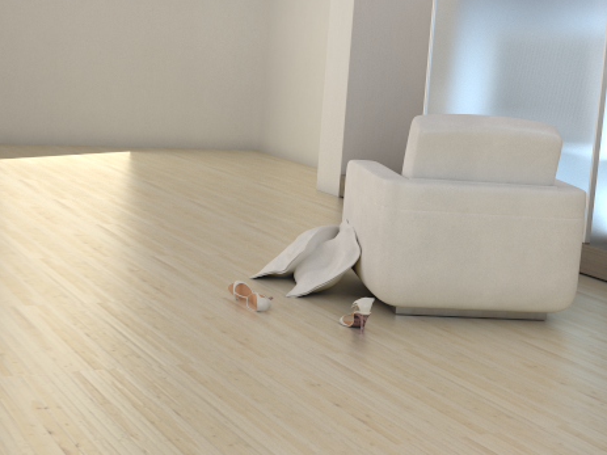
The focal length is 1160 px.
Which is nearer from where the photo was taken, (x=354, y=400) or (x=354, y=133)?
(x=354, y=400)

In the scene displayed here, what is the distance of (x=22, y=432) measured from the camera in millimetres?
3212

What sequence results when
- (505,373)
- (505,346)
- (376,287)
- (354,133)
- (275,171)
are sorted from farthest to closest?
(275,171)
(354,133)
(376,287)
(505,346)
(505,373)

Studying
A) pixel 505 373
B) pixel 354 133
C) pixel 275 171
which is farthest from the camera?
pixel 275 171

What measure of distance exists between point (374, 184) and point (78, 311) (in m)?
1.32

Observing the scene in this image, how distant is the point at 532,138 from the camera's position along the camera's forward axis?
480cm

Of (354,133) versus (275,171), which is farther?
(275,171)

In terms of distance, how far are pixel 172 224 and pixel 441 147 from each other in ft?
7.80

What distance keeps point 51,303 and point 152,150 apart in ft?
20.1

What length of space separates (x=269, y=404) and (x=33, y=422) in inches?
28.3

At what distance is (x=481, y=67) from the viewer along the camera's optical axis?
693 centimetres

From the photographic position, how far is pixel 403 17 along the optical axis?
843cm

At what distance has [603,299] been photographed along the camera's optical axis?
5.52 m

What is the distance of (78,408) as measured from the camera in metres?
3.44

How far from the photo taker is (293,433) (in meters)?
3.35

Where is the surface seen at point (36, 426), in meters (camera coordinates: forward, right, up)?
(3.26, -0.74, -0.55)

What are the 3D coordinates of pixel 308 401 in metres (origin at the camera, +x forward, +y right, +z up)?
(3.65, 0.02, -0.54)

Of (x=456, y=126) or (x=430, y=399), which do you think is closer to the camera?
(x=430, y=399)

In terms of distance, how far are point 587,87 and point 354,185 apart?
5.19 feet

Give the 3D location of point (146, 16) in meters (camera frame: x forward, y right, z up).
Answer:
(10.68, -1.44, 1.94)

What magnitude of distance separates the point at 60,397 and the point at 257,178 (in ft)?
18.8

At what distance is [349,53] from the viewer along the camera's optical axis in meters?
8.29

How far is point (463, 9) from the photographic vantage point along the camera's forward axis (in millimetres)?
7089
